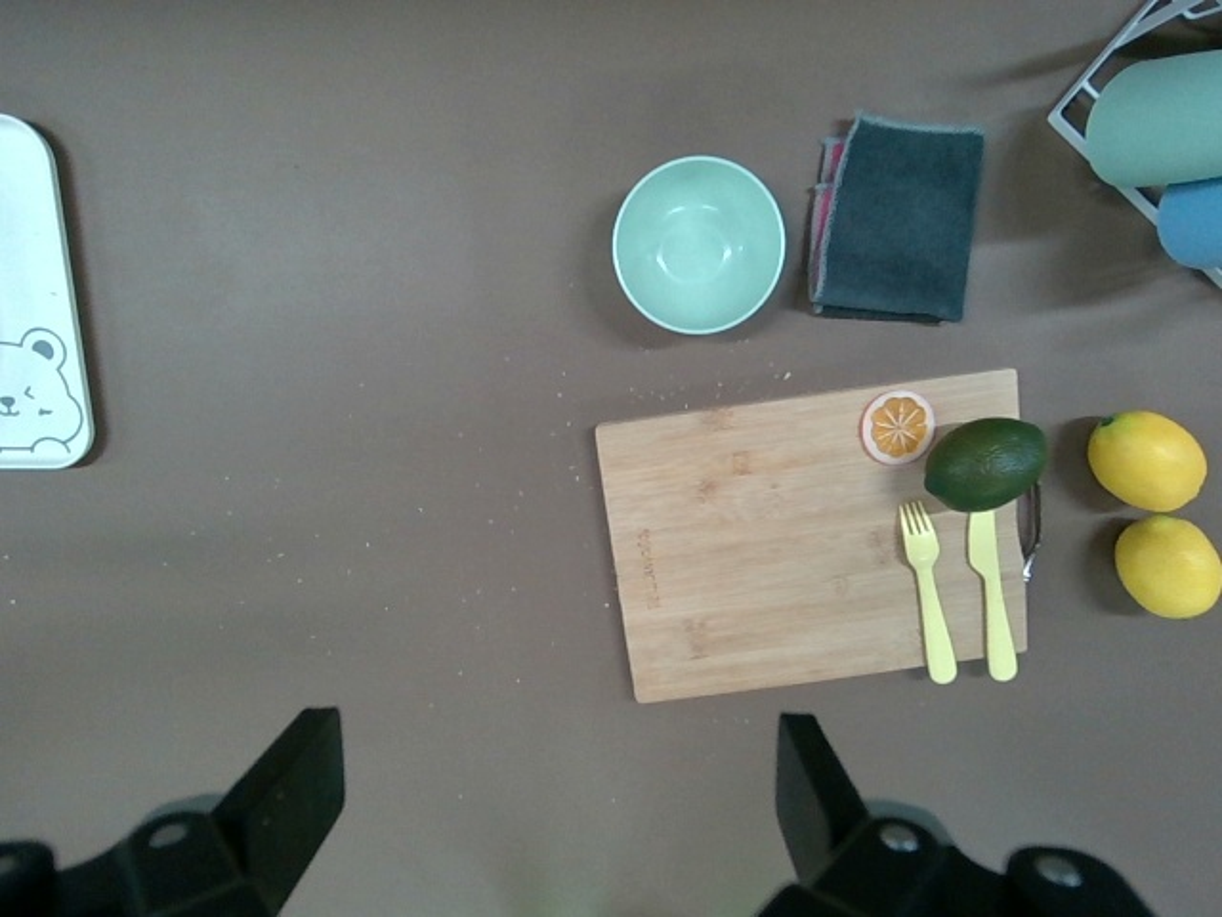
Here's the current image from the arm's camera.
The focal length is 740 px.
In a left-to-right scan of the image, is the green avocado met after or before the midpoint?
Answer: After
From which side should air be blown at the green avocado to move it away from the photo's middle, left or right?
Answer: Left
